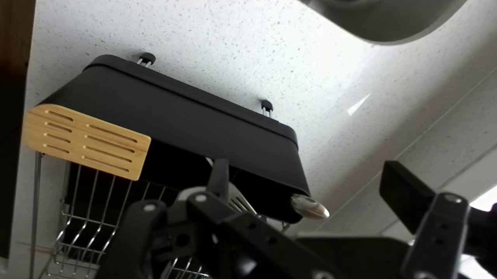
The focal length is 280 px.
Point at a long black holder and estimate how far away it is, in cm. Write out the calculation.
Pixel: (174, 108)
Edges: (66, 84), (306, 181)
Span in pixels = √((306 - 66)² + (181 - 84)²) = 259 px
Real span ≈ 27.9 cm
Depth = focal length · real span / span in pixels = 280 · 27.9 / 259 = 30.2 cm
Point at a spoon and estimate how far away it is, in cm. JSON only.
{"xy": [308, 206], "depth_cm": 32.7}
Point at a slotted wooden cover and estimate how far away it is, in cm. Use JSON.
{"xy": [86, 141], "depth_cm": 27.3}
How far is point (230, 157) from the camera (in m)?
0.303
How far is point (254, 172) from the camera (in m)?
0.303
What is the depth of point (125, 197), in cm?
46.7
